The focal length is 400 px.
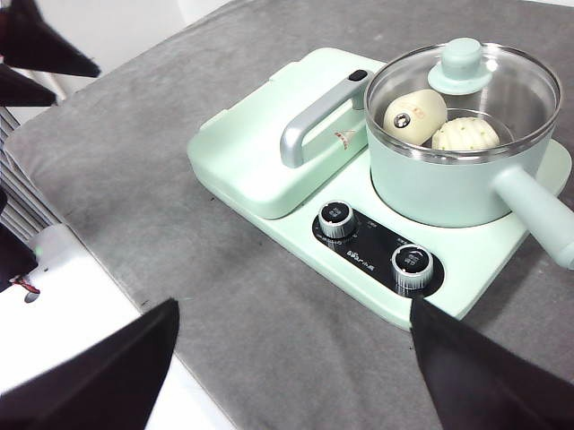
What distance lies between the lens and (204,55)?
78.9cm

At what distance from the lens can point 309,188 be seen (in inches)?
16.42

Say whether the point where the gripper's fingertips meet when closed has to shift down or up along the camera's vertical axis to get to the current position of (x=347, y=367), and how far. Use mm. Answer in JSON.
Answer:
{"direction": "down", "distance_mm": 106}

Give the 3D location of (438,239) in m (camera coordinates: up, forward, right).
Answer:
(-0.023, 0.360, 0.128)

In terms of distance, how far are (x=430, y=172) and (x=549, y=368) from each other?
0.185 meters

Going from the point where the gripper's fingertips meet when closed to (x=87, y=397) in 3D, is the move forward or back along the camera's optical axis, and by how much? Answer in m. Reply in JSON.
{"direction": "back", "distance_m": 0.046}

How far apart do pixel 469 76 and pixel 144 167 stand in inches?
17.92

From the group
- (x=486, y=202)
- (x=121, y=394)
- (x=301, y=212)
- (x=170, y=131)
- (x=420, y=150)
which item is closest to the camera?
(x=121, y=394)

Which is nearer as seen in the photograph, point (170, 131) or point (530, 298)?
point (530, 298)

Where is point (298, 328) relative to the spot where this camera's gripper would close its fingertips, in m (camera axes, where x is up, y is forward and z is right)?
(-0.081, 0.267, 0.003)

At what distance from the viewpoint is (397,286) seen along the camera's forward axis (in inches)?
13.25

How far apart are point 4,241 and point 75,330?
5.82 inches

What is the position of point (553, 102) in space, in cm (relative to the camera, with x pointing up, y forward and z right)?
(8.8, 32.0, 20.5)

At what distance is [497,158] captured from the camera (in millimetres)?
303

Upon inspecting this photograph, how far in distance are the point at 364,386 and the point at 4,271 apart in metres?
0.439

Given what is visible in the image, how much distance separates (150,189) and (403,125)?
0.374m

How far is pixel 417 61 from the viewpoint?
378mm

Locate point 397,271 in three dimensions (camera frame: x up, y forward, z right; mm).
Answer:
(-47, 329, 84)

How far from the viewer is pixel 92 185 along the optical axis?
59.5 cm

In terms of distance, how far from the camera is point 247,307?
16.36 inches

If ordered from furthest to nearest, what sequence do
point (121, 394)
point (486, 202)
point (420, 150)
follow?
point (486, 202)
point (420, 150)
point (121, 394)

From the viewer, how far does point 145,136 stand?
2.130 ft

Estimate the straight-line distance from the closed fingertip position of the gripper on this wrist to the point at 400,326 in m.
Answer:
0.234

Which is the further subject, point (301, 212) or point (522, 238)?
point (301, 212)

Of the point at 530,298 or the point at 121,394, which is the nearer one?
the point at 121,394

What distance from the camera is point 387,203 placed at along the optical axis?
392mm

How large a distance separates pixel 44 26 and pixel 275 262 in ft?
0.950
